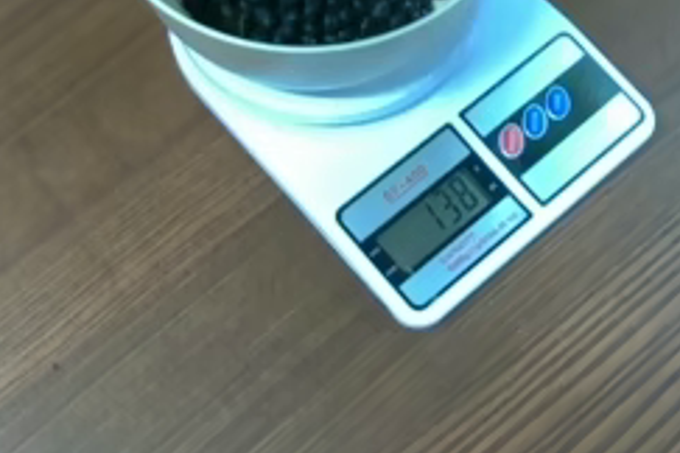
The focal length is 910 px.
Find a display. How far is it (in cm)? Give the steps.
Pixel: (454, 199)
Opposite edges: (389, 257), (479, 182)
Span in the image = sqrt((479 - 389)**2 + (257 - 182)**2) = 117 px
Physical span ~ 5.2 cm
Depth = focal length * physical span / span in the image = 910 * 5.2 / 117 = 40.4 cm
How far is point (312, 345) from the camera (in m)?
0.389
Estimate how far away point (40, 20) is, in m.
0.449
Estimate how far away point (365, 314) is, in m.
0.394
